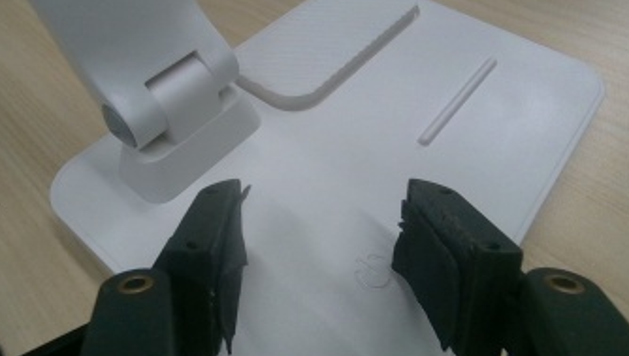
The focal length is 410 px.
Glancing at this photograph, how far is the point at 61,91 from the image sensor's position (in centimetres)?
17.5

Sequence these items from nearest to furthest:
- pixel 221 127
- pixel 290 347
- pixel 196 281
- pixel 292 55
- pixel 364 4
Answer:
1. pixel 196 281
2. pixel 290 347
3. pixel 221 127
4. pixel 292 55
5. pixel 364 4

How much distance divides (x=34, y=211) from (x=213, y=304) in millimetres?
106

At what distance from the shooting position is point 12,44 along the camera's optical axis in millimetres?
197

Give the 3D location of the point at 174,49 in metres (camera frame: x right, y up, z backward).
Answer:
(-0.039, 0.035, -0.111)

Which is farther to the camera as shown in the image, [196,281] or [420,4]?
[420,4]

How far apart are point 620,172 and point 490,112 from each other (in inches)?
1.97

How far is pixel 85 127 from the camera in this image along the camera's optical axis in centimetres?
16.1

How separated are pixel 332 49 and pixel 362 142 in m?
0.045

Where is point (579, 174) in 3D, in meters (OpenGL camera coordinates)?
(0.092, 0.001, -0.148)

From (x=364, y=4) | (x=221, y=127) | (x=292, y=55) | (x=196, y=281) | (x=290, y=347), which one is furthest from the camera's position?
(x=364, y=4)

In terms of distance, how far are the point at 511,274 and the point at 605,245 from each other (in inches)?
3.33

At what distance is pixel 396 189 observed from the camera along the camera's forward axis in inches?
4.93

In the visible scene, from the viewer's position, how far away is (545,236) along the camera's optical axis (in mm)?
132

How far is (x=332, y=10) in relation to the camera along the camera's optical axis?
0.175 metres

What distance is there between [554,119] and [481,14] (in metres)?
0.092

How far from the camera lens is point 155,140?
11.6cm

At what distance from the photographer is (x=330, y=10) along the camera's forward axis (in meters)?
0.175

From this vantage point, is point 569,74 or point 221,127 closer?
point 221,127

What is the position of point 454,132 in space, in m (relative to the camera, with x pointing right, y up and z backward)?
(0.046, 0.015, -0.140)

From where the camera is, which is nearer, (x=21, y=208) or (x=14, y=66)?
(x=21, y=208)

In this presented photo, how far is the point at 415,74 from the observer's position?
157 millimetres

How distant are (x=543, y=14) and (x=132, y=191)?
21.2cm
